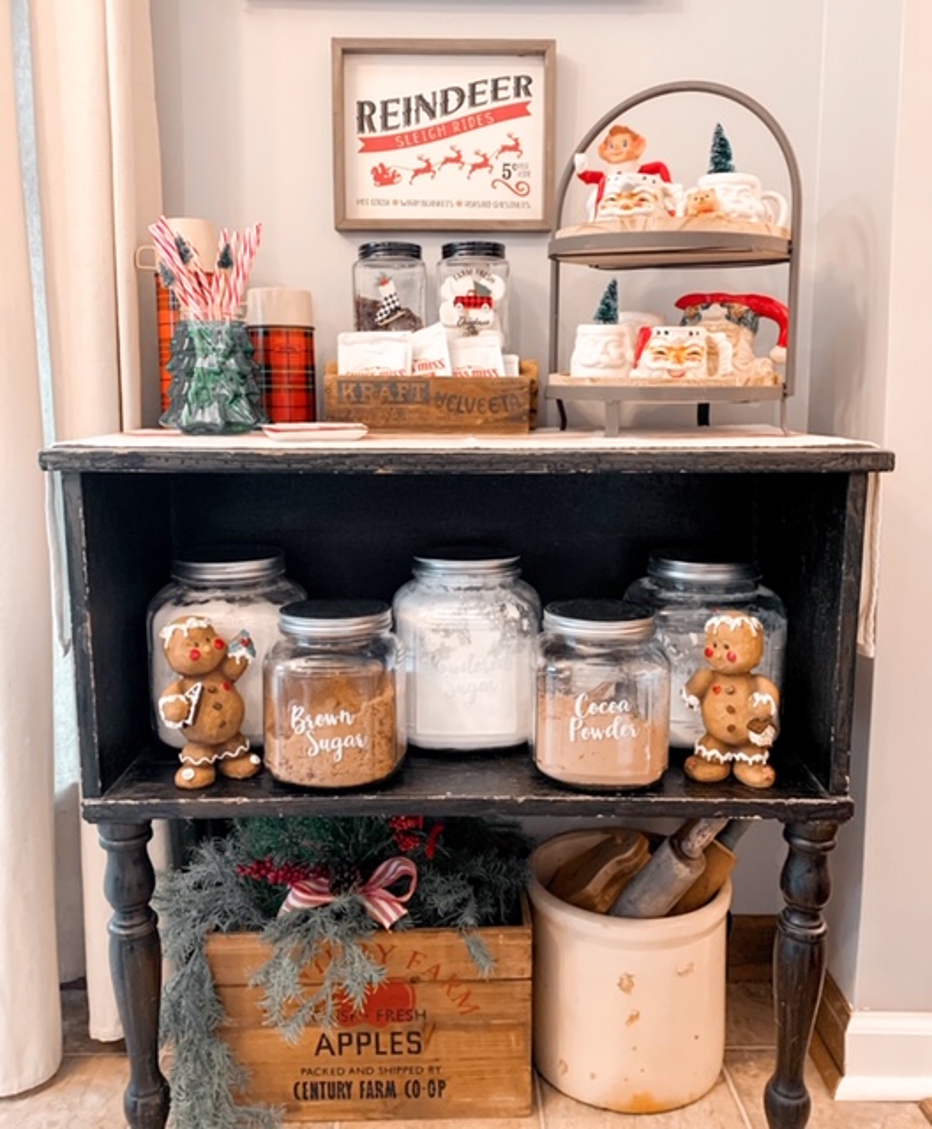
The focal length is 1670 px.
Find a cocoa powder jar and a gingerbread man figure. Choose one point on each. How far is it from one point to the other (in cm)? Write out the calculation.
Cocoa powder jar: pixel (601, 695), depth ~ 177.6 cm
Gingerbread man figure: pixel (733, 704), depth ~ 179.6 cm
Difference across the image ~ 14.4 cm
Depth difference = 179.6 - 177.6 = 2.0 cm
Straight-line distance = sqrt(difference across the image**2 + depth difference**2) = sqrt(14.4**2 + 2.0**2) = 14.5 cm
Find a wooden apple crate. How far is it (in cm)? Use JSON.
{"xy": [394, 1032], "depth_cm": 196.9}
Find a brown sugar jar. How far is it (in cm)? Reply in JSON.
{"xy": [334, 695], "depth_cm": 176.4}
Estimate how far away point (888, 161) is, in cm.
189.9
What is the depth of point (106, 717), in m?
1.795
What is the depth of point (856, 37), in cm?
198.3
